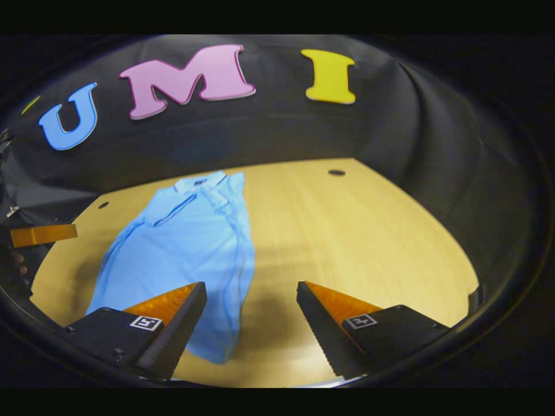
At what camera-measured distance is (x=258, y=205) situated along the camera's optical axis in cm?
40.7

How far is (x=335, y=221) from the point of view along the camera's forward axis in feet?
1.156

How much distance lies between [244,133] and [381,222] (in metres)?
0.490

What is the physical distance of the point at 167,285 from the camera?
0.691ft

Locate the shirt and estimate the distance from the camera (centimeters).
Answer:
(185, 242), 29.9 centimeters

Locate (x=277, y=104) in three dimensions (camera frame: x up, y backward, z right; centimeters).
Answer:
(37.0, -44.8, 1.9)

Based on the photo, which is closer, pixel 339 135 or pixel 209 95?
pixel 209 95

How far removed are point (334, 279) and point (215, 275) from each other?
0.185 m

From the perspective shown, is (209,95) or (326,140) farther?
(326,140)

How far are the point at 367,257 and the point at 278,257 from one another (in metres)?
0.159

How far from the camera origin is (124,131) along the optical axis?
0.348 meters

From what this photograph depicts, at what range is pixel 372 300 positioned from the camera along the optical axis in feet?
0.622

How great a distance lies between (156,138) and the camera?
42.7 cm

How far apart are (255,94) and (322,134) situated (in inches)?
11.07

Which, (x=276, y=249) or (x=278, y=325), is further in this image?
(x=276, y=249)

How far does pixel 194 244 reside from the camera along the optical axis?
11.68 inches

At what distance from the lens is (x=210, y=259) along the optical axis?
0.877 ft

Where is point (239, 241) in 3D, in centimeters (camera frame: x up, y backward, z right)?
(-6.7, -30.5, -6.7)
